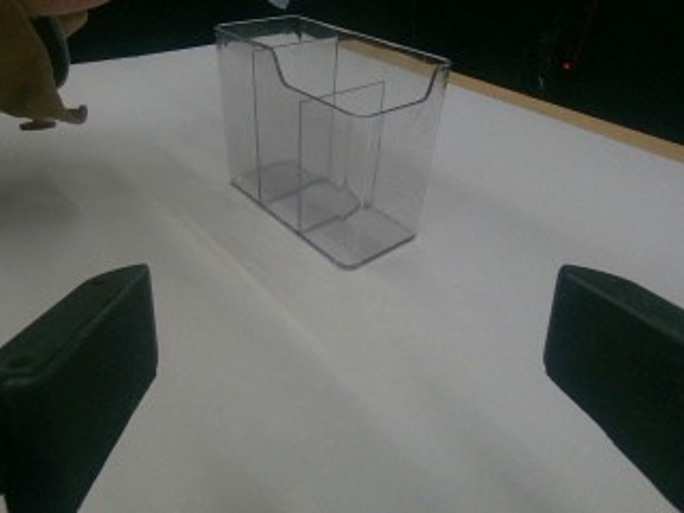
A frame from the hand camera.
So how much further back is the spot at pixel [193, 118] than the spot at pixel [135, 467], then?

258 millimetres

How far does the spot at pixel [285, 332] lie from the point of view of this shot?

217 millimetres

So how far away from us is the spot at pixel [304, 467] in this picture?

165 millimetres

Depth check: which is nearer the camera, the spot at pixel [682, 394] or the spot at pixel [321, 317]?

the spot at pixel [682, 394]

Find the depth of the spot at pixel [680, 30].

1663 millimetres

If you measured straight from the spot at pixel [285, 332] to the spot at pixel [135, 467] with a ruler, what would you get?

84 millimetres

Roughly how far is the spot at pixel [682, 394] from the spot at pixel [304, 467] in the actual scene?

126 millimetres

